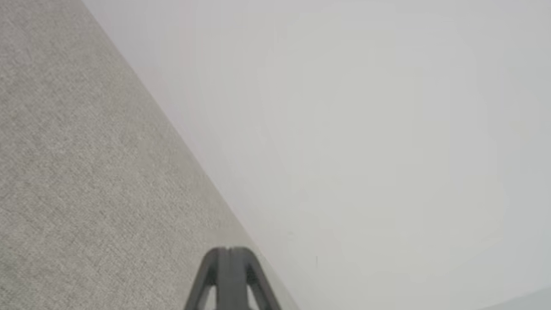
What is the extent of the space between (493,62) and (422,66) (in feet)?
0.269

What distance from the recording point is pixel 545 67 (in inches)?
21.80

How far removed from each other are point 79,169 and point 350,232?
0.541m

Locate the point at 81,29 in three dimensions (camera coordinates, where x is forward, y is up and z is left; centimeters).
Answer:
(35.7, 11.0, 16.9)

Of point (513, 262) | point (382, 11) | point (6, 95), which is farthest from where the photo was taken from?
point (513, 262)

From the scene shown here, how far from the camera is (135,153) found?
1.072ft

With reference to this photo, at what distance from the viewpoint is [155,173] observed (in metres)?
0.339

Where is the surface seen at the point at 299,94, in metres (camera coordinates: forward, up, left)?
(0.597, 0.083, -0.031)

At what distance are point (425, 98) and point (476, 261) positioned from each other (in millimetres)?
324

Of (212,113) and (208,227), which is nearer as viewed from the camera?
(208,227)

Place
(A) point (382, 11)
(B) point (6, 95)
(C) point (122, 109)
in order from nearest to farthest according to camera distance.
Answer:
1. (B) point (6, 95)
2. (C) point (122, 109)
3. (A) point (382, 11)

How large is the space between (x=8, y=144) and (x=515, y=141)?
619 mm

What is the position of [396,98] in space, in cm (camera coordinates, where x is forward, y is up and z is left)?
(59.7, 7.5, -16.2)

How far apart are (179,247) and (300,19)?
353 millimetres

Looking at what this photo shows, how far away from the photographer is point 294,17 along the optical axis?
0.548 m

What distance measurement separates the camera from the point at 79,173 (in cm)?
24.9

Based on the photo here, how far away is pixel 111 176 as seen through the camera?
28.0 centimetres

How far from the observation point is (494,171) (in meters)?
0.638

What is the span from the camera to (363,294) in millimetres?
791

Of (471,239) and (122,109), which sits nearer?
(122,109)

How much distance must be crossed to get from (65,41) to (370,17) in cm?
36.8

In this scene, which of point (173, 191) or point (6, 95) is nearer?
point (6, 95)

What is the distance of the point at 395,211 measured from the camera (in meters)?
0.691
